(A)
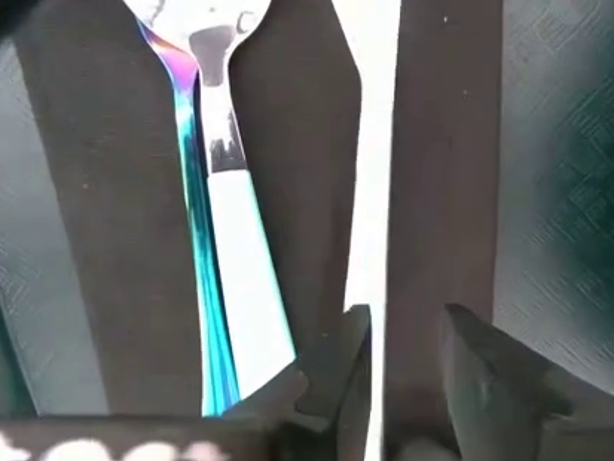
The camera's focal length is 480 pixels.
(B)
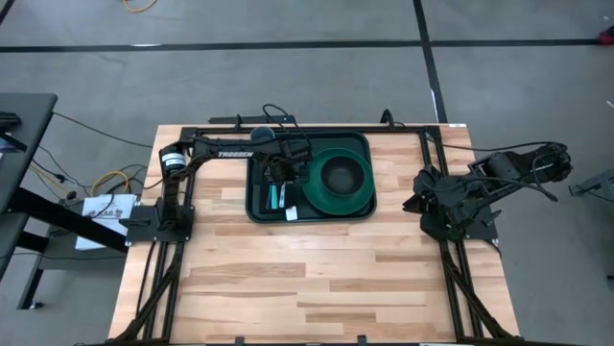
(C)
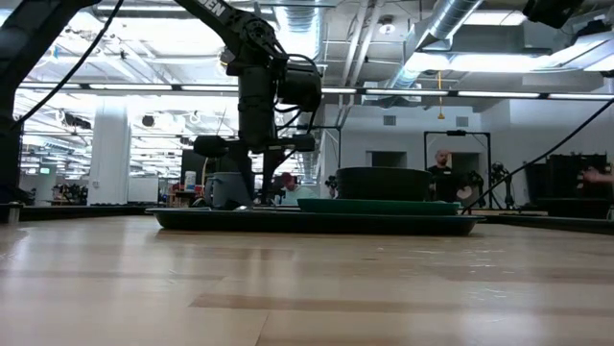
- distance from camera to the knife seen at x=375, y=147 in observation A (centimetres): 13.3
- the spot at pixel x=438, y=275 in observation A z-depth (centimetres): 14.5
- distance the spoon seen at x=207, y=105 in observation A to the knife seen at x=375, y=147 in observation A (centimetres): 4.6
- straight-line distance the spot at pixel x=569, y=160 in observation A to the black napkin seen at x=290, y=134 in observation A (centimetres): 8.1
